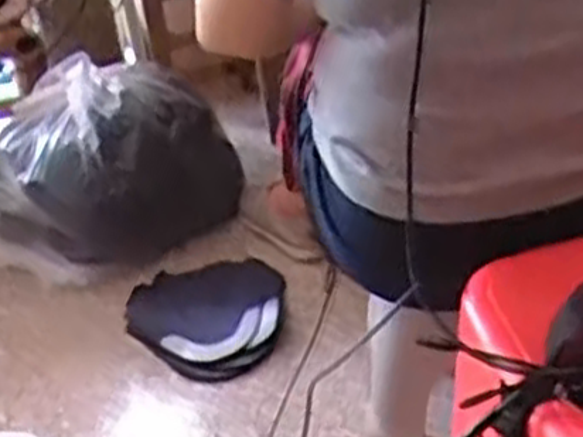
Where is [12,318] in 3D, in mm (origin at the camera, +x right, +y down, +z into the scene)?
(-425, 153, 1602)

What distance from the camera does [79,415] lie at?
4.673ft

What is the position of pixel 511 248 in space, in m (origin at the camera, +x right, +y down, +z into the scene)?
(0.231, 0.031, 1.085)

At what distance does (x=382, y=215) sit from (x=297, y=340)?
1.649 feet

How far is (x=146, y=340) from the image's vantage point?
4.971 ft

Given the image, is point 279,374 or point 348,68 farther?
point 279,374

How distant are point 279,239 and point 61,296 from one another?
1.176 ft

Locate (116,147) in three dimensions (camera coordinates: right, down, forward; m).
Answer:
(-0.270, -0.109, 1.631)

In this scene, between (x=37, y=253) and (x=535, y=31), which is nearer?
(x=535, y=31)

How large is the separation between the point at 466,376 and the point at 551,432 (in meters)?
0.090

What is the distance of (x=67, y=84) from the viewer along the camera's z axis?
163.8cm

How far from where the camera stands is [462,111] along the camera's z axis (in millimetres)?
971

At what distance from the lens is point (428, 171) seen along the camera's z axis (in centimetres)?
101.0

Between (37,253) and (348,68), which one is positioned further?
(37,253)

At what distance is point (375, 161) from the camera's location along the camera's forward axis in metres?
1.009

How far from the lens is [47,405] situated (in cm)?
144.5

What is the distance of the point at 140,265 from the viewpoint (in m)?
1.735

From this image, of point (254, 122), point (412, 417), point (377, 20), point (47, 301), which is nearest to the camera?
point (377, 20)

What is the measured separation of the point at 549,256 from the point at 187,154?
0.858 meters

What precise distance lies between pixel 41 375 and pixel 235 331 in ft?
0.923

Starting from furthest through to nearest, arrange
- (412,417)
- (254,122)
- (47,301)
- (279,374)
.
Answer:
(254,122), (47,301), (279,374), (412,417)

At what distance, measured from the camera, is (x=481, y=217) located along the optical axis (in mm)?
1038

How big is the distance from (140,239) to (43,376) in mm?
323
